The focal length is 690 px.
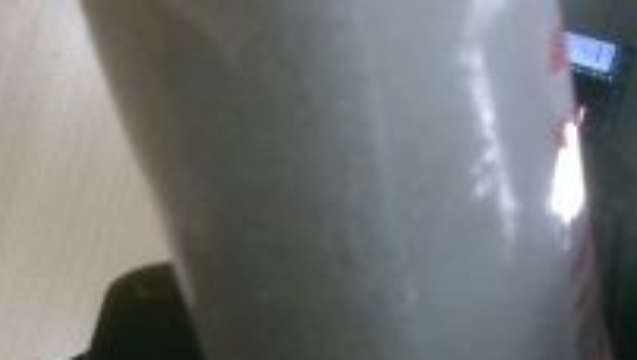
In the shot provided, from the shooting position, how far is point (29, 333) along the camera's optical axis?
36.2cm

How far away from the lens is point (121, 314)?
0.243ft

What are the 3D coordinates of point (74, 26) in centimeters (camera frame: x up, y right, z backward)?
(7.0, -11.1, -31.4)

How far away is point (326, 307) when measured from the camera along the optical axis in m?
0.06

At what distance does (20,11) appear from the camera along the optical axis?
10.83 inches

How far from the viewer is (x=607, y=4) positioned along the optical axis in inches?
163.85

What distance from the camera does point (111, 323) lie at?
7.3 cm

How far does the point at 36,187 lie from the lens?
327 millimetres

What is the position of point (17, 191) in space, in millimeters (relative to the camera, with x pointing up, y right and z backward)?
(-4, -134, -314)

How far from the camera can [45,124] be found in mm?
319

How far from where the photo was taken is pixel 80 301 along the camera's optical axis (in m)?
0.40

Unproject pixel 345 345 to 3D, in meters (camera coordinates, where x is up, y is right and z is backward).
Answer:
(-0.014, 0.002, -0.059)
